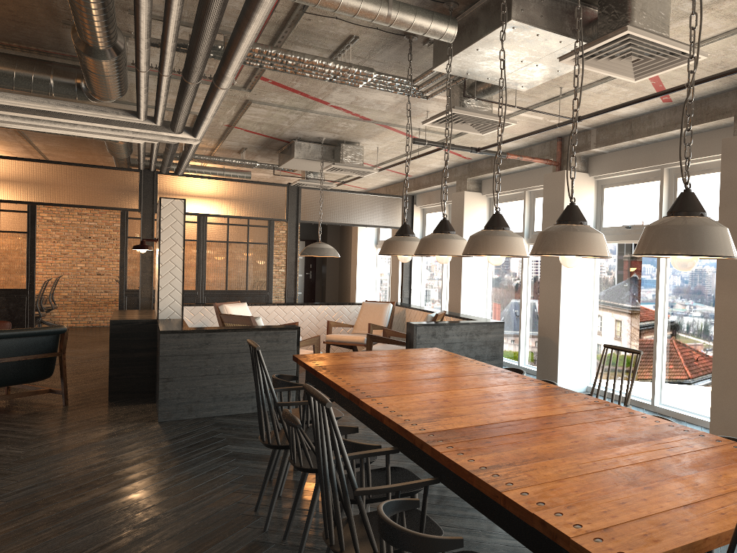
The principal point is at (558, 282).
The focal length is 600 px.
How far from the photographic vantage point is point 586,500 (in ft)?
6.08

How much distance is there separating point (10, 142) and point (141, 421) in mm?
6586

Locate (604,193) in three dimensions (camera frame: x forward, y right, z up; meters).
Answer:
(7.35, 0.56, 1.10)

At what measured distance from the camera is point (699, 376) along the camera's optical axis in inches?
238

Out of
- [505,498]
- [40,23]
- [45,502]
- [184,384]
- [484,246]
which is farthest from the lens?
[184,384]

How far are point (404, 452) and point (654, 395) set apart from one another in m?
4.14

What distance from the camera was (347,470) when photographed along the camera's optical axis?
6.78 ft

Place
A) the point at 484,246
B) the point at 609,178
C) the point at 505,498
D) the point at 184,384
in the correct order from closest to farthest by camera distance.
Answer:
the point at 505,498 < the point at 484,246 < the point at 184,384 < the point at 609,178

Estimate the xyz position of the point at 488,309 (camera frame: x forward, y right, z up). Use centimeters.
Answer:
(973, -114, -43)

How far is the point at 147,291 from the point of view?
8.76 metres

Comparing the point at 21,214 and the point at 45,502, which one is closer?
the point at 45,502

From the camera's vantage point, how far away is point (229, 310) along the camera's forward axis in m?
7.85

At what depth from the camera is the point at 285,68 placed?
4329mm

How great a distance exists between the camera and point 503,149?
321 inches

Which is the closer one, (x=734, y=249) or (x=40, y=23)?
(x=734, y=249)

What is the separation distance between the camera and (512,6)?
3.30 metres

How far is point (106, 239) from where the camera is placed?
12.3 meters

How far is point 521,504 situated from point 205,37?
309 centimetres

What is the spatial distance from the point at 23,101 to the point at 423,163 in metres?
5.10

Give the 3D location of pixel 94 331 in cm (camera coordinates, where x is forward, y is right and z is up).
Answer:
(1144, -886, -94)

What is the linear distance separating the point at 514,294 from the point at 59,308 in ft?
31.7

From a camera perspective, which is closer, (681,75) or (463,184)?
(681,75)

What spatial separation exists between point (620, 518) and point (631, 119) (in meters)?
5.20
